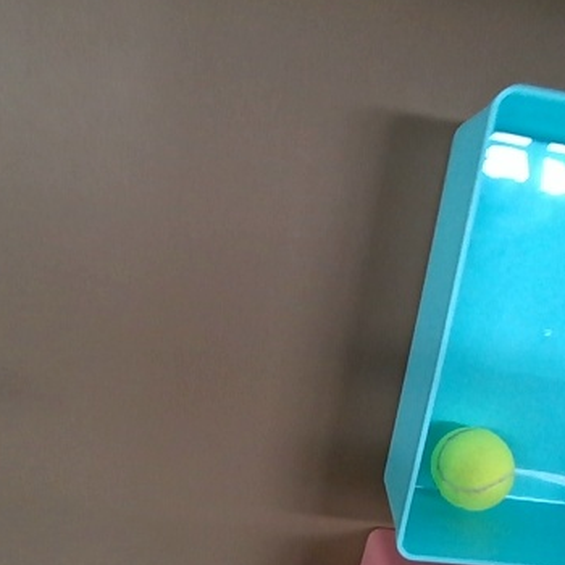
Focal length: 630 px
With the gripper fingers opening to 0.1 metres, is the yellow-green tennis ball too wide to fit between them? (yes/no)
no

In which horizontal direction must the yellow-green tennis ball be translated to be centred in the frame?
left

